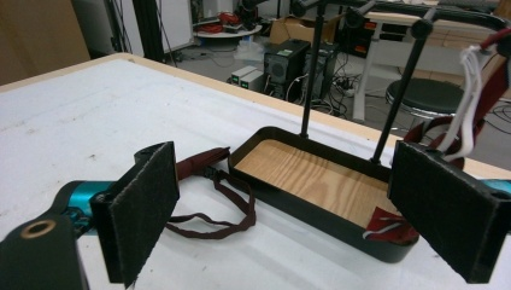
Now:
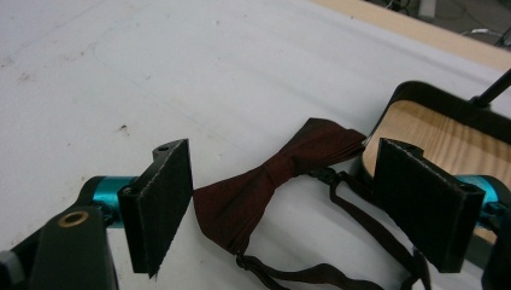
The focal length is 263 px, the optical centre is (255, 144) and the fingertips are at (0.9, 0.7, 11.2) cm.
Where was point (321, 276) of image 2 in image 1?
[194, 215]
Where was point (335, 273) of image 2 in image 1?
[205, 217]
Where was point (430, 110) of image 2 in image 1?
[284, 144]
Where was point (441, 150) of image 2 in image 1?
[285, 162]
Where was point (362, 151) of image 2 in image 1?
[228, 155]
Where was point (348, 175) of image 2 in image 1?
[226, 173]
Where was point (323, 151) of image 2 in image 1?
[207, 156]
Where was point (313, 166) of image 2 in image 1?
[201, 165]
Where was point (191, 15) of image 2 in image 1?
[151, 100]
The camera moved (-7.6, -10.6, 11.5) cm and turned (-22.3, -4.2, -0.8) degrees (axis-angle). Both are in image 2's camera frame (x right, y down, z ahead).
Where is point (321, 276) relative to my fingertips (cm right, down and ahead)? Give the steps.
Same point in image 1: (194, 215)
Lens distortion: small
Corrected for the turn = (194, 215) rotated by (22.3, 4.2, 0.8) degrees = (215, 110)
Disparity in y = 110 - 276 = -166 px
Pixels from centre = 110 - 144 = -34 px
Depth = (focal length * move down - pixels from centre * move ahead) / disparity = (263 * (-10.6) - (-34) * 11.5) / (-166) = (-2787.8 - (-391)) / (-166) = -2396.8 / (-166) = 14.4 cm
Right of the camera = (x - centre x) * depth / focal length = (321 - 255) * 14.4 / 263 = 3.6 cm
Down from the camera = (y - centre y) * depth / focal length = (276 - 144) * 14.4 / 263 = 7.2 cm
Offset = (right, down, depth) - fingertips = (3.6, 7.2, 14.4) - (0.9, 0.7, 11.2) = (2.7, 6.5, 3.2) cm
If I closed now, would that point be between the fingertips? no
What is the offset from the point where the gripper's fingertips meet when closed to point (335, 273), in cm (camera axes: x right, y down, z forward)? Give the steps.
Same point in image 1: (205, 217)
Lens distortion: small
Corrected for the turn = (205, 217) rotated by (22.3, 4.2, 0.8) degrees = (226, 112)
Disparity in y = 112 - 273 = -161 px
Pixels from centre = 112 - 144 = -32 px
Depth = (focal length * move down - pixels from centre * move ahead) / disparity = (263 * (-10.6) - (-32) * 11.5) / (-161) = (-2787.8 - (-368)) / (-161) = -2419.8 / (-161) = 15.0 cm
Right of the camera = (x - centre x) * depth / focal length = (335 - 255) * 15.0 / 263 = 4.6 cm
Down from the camera = (y - centre y) * depth / focal length = (273 - 144) * 15.0 / 263 = 7.4 cm
Offset = (right, down, depth) - fingertips = (4.6, 7.4, 15.0) - (0.9, 0.7, 11.2) = (3.7, 6.7, 3.8) cm
If I closed now, would that point be between the fingertips? no
